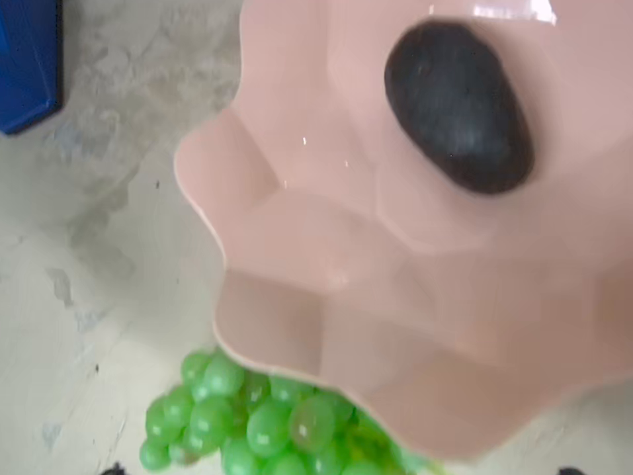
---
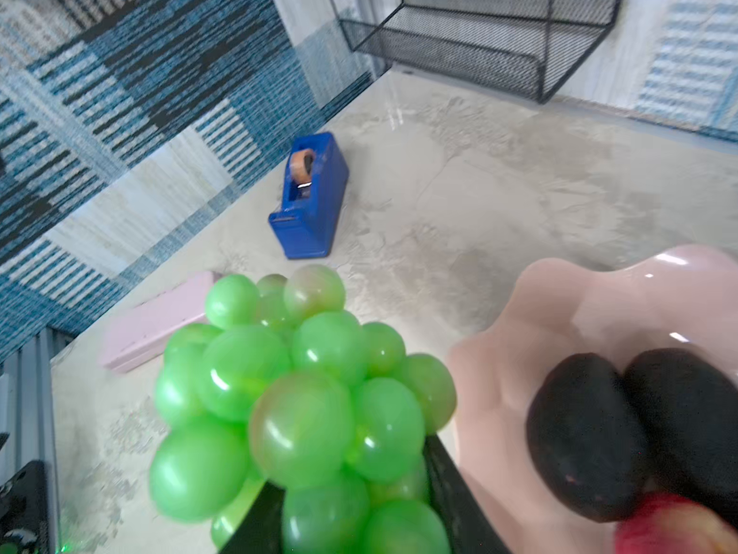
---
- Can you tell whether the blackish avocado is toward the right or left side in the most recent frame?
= right
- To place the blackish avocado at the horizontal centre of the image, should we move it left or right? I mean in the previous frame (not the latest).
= left
